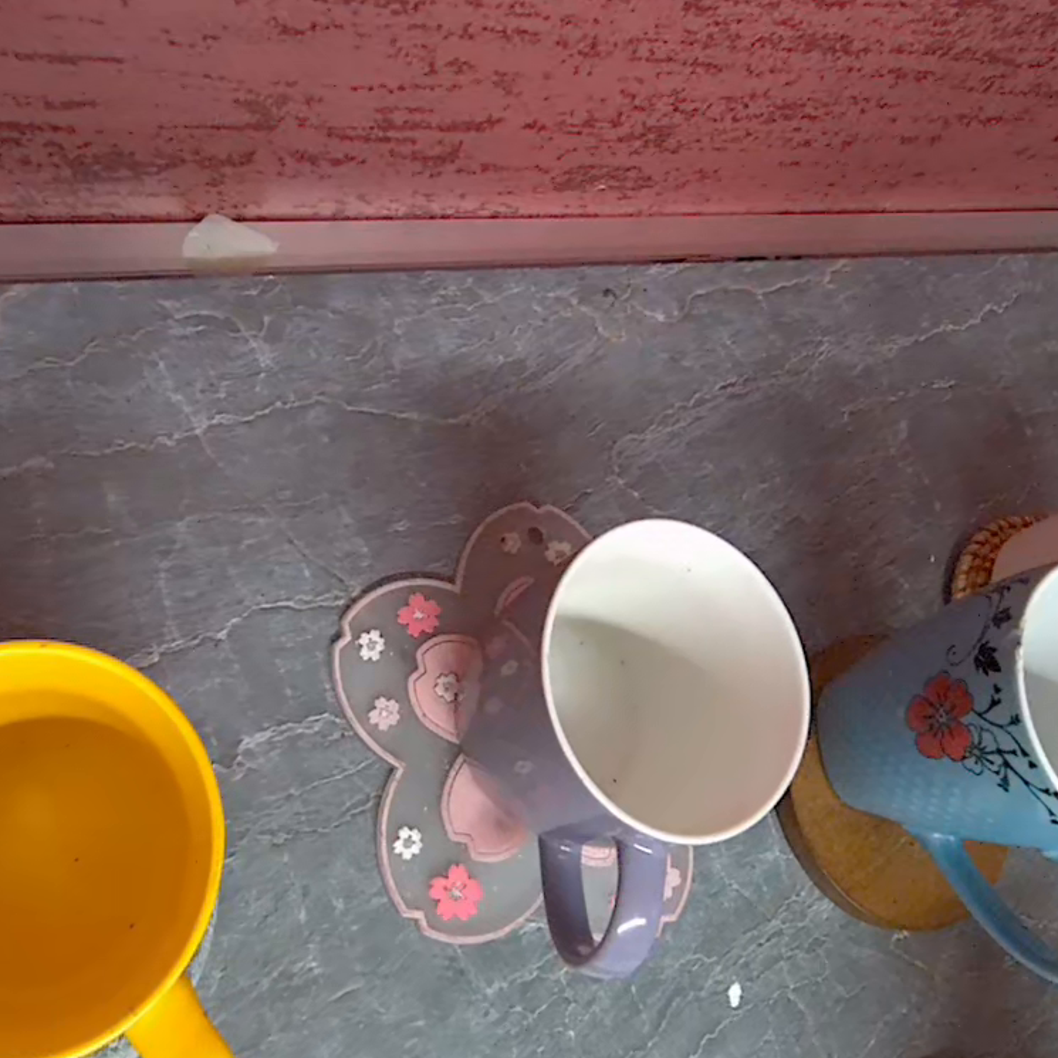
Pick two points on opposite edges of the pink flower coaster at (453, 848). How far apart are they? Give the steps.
True size ≈ 12.8 cm
Opposite edges: (418, 924), (466, 544)
Apparent size = √((466 - 418)² + (924 - 544)²) = 383 px
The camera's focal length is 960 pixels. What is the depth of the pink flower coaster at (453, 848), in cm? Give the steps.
Depth = focal length × true size / apparent size = 960 × 12.8 / 383 = 32.1 cm
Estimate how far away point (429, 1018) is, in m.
0.316
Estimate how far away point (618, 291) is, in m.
0.416
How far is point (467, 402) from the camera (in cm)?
38.0
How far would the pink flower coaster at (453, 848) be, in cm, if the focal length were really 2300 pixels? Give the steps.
Depth = focal length × true size / apparent size = 2300 × 12.8 / 383 = 76.9 cm
